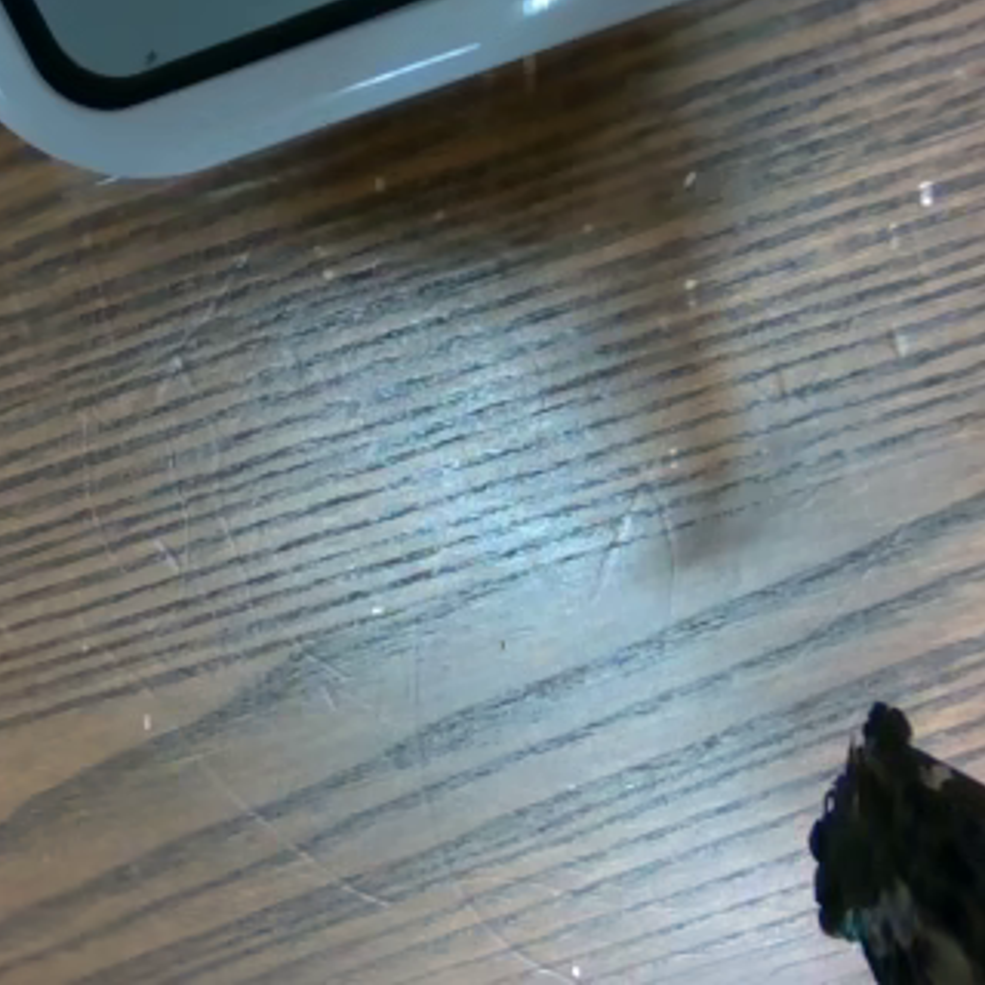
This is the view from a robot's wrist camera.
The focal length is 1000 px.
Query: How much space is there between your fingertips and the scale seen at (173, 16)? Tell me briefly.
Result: Around 6.9 centimeters to the scale.
